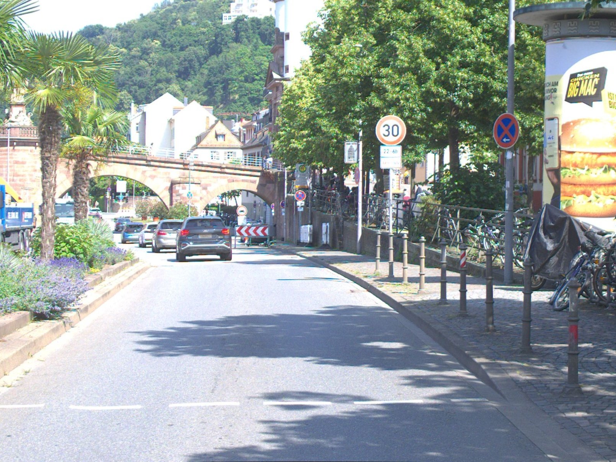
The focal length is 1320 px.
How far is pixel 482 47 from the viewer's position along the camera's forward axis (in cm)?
3293

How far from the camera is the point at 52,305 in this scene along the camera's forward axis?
51.6ft

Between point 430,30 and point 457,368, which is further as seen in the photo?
point 430,30

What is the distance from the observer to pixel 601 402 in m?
10.0

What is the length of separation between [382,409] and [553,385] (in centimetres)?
169

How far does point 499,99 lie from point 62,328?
20212 mm

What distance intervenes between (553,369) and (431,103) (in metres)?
21.3

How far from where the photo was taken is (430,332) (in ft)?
51.6

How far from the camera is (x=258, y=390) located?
35.9ft

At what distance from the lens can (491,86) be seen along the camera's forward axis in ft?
107

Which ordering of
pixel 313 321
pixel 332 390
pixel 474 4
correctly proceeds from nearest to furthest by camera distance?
pixel 332 390 → pixel 313 321 → pixel 474 4

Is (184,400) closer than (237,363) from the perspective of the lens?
Yes

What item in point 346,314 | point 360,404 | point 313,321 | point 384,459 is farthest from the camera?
point 346,314

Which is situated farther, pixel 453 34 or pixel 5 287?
pixel 453 34

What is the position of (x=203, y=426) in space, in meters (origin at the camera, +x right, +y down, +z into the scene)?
(-0.72, 1.33, 9.06)

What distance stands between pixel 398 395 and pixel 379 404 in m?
0.44

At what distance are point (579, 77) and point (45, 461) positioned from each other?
14359 millimetres

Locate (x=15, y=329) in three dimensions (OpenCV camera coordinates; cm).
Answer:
(-306, 102, 1380)

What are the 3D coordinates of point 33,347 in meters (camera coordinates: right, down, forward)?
(-2.73, 1.15, 13.10)

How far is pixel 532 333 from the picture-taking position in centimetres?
1417

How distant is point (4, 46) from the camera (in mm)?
15196

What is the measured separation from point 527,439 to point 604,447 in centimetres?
49

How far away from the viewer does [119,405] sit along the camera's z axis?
10.2m
